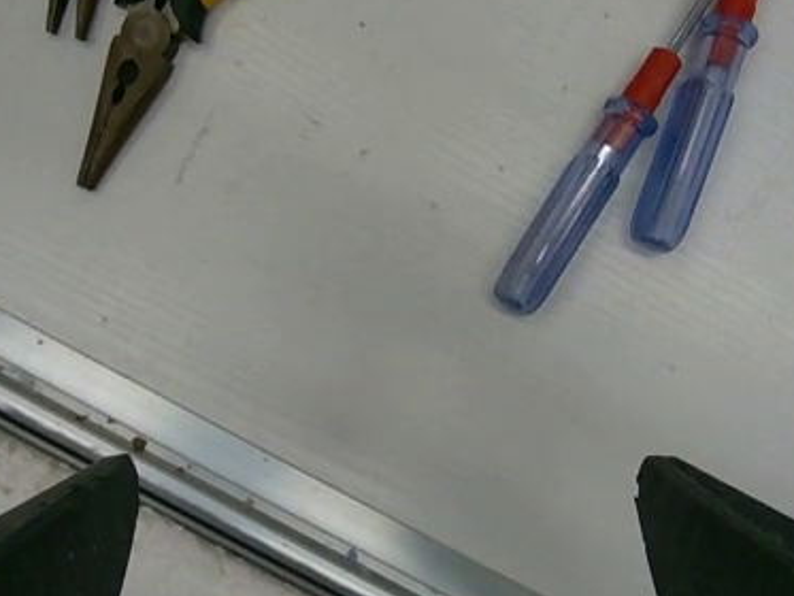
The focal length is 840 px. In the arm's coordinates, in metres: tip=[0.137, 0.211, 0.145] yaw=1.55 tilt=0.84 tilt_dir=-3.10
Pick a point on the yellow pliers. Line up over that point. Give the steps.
Yellow pliers: at (167, 3)
Where the gripper would land: (419, 411)
Error right in the image ≈ -0.087 m
Error up in the image ≈ 0.146 m
Image right, in the arm's axes = (cos(yaw), sin(yaw)) = (cos(1.55), sin(1.55)) = (0.021, 1.000)
Image up, in the arm's axes = (-sin(yaw), cos(yaw)) = (-1.000, 0.021)
Move = error right × image right + error up × image up = -0.087 × (0.021, 1.000) + 0.146 × (-1.000, 0.021) = (-0.148, -0.084) m
New position = tip + move = (0.137, 0.211) + (-0.148, -0.084) = (-0.011, 0.127) m
Distance to move = √((-0.148)² + (-0.084)²) = 0.170 m
Lined up before moving (within 0.02 m)? 0.170 ≥ 0.02, so no
